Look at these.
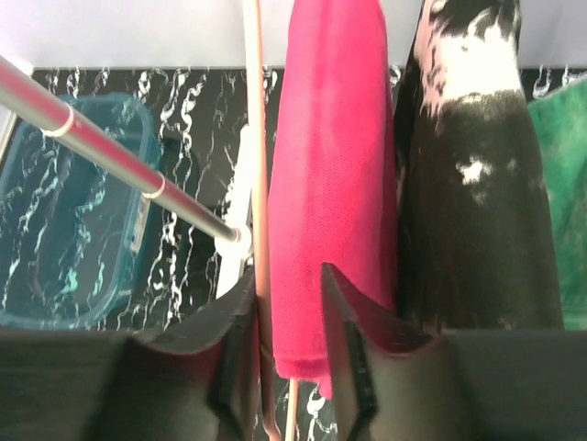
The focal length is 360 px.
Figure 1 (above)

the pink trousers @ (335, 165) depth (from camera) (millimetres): 190
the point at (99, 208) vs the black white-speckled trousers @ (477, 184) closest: black white-speckled trousers @ (477, 184)
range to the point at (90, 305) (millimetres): 575
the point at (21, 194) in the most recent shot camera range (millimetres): 660
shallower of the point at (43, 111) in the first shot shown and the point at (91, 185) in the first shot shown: point at (43, 111) in the first shot shown
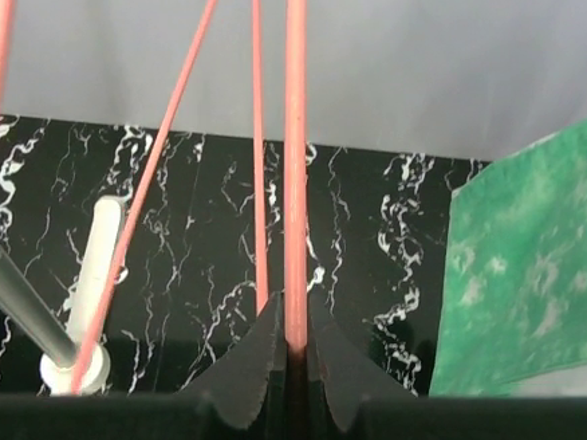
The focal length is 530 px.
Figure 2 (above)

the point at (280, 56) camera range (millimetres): 558
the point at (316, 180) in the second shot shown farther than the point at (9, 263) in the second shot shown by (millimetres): 335
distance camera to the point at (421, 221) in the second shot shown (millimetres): 630
